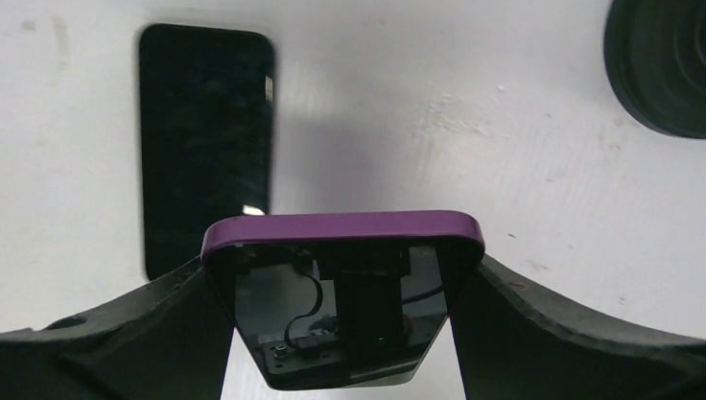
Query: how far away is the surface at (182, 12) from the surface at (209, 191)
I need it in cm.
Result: 9.4 cm
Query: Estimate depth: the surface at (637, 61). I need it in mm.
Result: 209 mm
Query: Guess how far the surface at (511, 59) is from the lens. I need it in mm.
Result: 220 mm
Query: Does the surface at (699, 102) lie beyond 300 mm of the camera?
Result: No
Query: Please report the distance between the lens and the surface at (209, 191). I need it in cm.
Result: 22.8 cm
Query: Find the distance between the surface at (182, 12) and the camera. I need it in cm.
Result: 21.1 cm
